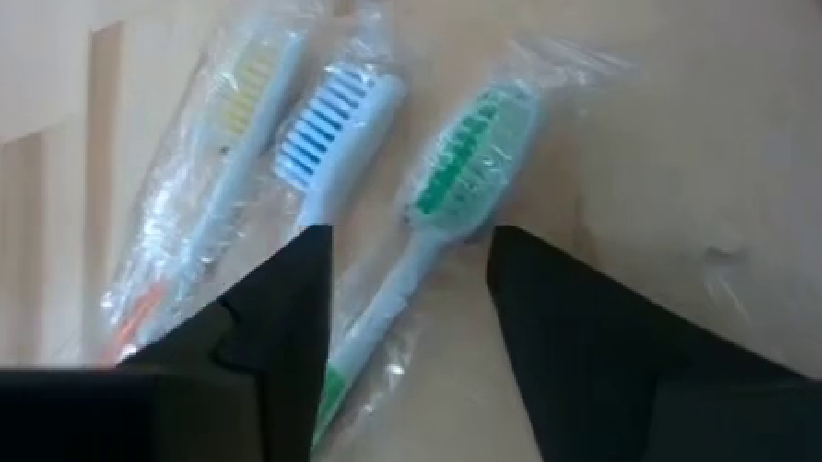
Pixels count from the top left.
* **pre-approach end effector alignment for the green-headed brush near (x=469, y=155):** 1.0 centimeters to the right / 1.5 centimeters up
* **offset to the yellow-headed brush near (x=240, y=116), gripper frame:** 3.9 centimeters to the left / 1.1 centimeters up / 4.6 centimeters forward
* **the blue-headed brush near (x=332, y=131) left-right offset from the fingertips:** 1.6 centimeters to the left
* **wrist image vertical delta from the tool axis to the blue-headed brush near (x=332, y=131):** 1.4 centimeters up
